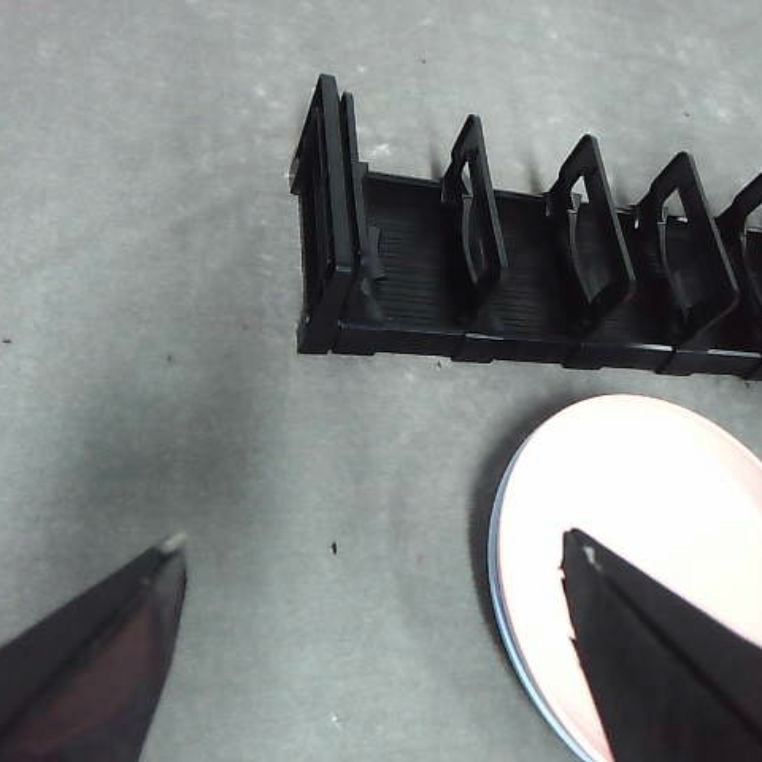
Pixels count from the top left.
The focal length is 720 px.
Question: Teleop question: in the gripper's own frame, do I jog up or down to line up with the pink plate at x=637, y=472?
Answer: Down.

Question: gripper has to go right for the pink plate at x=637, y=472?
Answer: yes

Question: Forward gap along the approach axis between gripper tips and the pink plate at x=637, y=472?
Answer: Approx. 25.4 centimeters.

